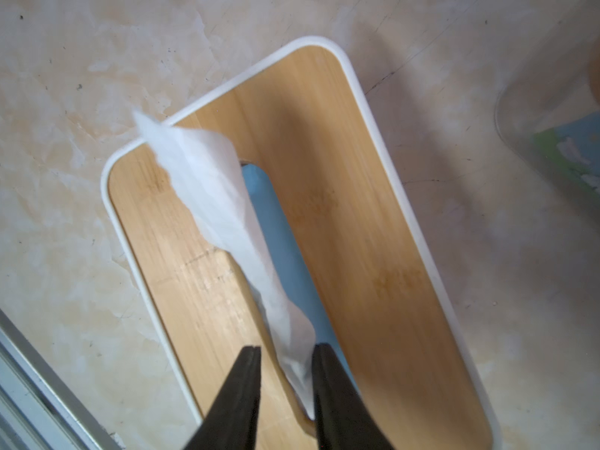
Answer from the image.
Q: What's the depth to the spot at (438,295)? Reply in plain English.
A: The spot at (438,295) sits about 10.2 cm away.
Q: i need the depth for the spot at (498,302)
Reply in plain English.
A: 16.6 cm or so.
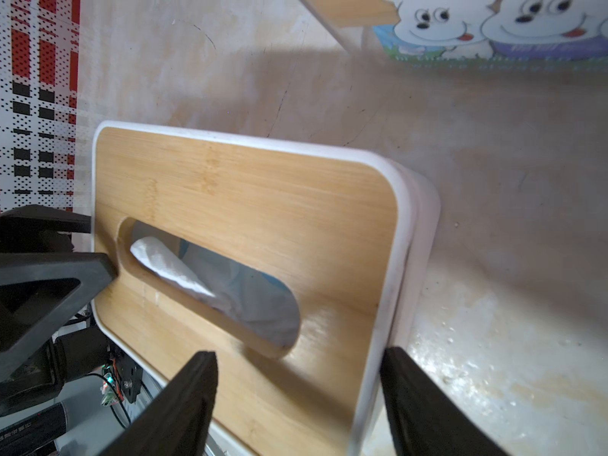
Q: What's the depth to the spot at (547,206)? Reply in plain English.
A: The spot at (547,206) sits about 12.1 cm away.
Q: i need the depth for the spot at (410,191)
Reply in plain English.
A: 7.7 cm or so.
